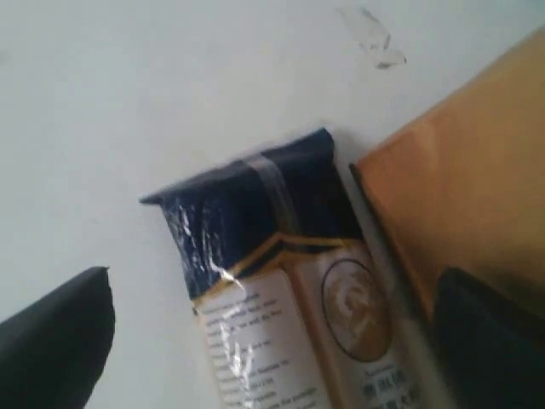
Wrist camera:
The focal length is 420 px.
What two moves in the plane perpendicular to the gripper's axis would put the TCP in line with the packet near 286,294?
0.005 metres to the right; 0.029 metres down.
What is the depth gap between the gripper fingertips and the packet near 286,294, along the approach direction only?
0.043 metres.
